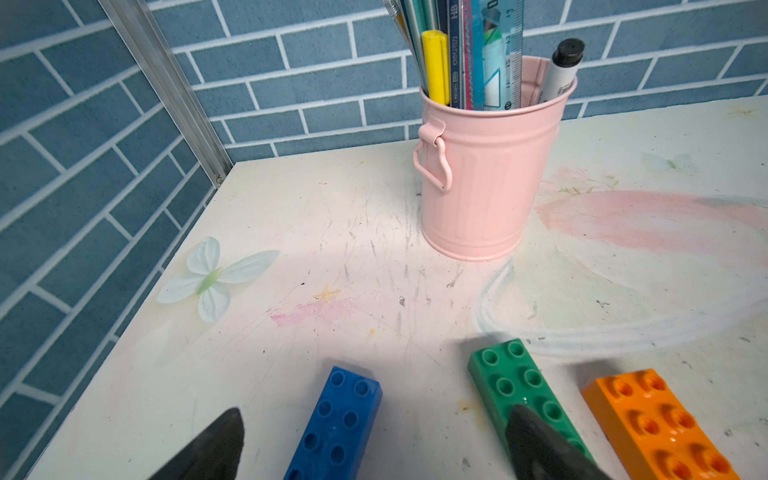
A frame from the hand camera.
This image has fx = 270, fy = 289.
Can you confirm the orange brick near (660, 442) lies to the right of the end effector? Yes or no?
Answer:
yes
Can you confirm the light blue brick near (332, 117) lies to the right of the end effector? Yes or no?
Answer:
no
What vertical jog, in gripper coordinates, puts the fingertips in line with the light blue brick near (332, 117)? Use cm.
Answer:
7.9 up
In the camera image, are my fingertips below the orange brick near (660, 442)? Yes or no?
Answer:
no
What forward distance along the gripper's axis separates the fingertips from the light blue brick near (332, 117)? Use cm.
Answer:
39.6
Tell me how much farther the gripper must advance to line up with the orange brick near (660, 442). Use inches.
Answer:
0.5
